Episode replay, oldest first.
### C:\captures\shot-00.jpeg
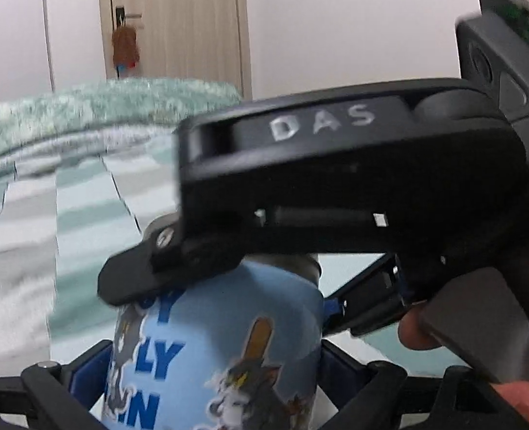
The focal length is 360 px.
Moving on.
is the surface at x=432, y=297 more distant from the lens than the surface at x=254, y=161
yes
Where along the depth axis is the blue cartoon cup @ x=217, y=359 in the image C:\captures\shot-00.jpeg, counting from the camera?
9.4 cm
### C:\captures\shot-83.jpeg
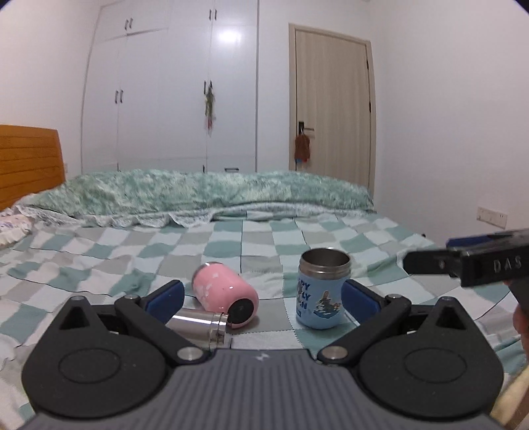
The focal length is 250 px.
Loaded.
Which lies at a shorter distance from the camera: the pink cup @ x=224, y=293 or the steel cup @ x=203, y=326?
the steel cup
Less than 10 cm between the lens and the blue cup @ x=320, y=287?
no
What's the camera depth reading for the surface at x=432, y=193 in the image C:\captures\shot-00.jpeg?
7.9 cm
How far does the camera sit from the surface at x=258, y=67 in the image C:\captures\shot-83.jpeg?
194.5 cm
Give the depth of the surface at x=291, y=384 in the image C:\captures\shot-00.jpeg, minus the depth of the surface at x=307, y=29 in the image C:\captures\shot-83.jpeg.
-179.8 cm
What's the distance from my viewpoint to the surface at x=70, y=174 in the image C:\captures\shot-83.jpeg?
171.2 cm
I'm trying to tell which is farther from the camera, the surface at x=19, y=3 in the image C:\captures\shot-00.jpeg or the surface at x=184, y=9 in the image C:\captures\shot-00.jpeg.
the surface at x=184, y=9 in the image C:\captures\shot-00.jpeg
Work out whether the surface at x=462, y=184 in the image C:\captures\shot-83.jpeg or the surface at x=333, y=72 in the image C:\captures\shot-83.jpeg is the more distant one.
the surface at x=333, y=72 in the image C:\captures\shot-83.jpeg
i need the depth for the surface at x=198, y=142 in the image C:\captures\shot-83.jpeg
204.0 cm
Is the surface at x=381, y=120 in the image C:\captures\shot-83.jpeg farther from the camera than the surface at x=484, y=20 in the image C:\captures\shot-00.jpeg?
yes
